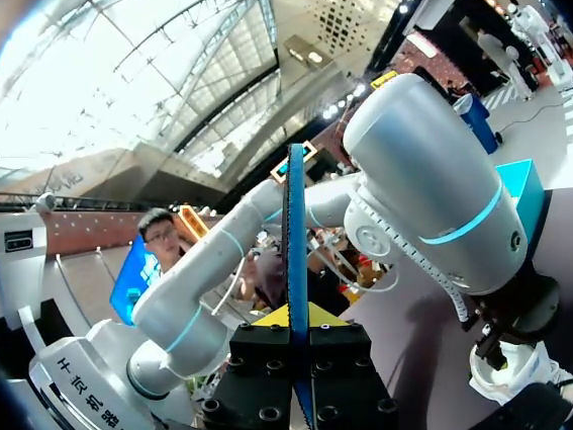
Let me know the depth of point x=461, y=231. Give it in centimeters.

11.1 centimeters.

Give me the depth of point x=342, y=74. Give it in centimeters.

555.6 centimeters.

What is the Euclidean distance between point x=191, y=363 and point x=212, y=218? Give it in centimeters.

680.8 centimeters.

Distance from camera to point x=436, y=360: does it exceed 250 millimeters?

Yep.

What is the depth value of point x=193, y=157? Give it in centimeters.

569.6 centimeters.

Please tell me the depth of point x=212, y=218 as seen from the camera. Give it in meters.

6.700 meters.

